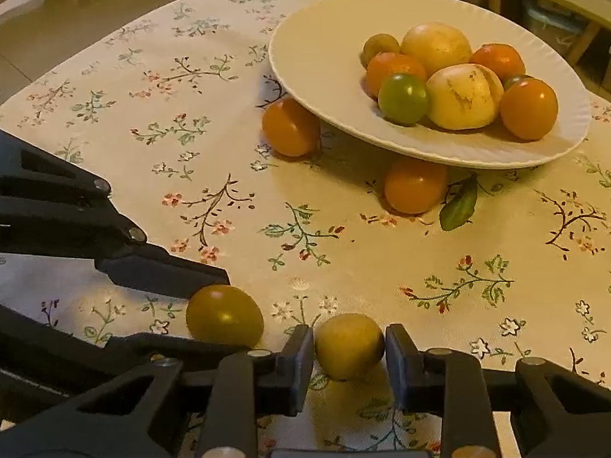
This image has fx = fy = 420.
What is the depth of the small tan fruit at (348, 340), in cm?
13.8
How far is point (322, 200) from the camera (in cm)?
22.2
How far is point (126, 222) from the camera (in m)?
0.145
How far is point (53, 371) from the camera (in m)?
0.089
